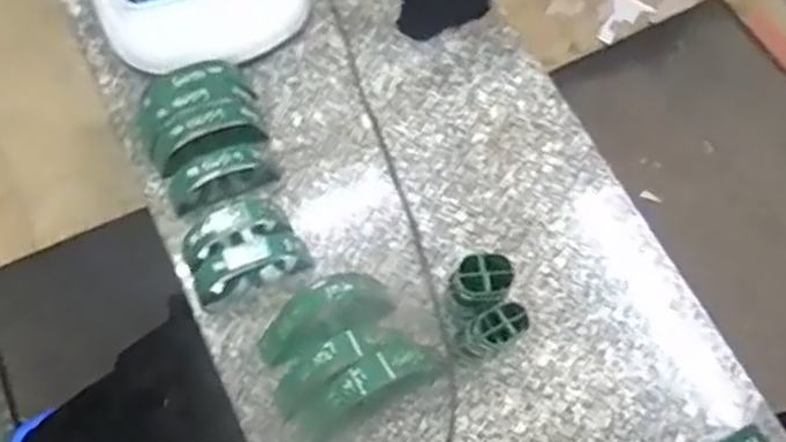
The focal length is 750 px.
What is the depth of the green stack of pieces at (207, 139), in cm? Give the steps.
Opposite edges: (180, 70), (229, 198)
Physical span ≈ 16.8 cm
Apparent span = sqrt((229 - 180)^2 + (198 - 70)^2) = 137 px
Depth = focal length * physical span / apparent span = 750 * 16.8 / 137 = 92.0 cm
